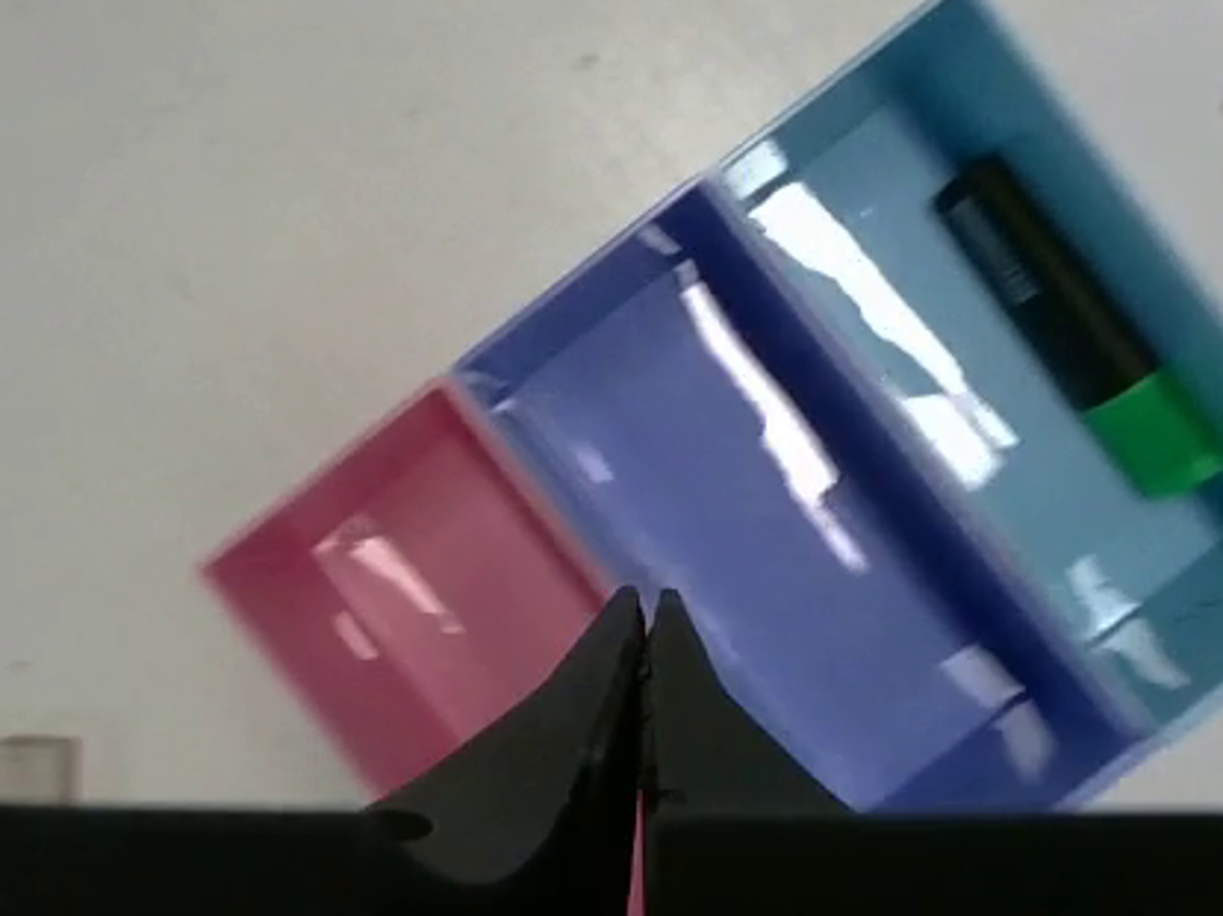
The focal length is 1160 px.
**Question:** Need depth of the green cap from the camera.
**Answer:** 310 millimetres

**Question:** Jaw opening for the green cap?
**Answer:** 24 millimetres

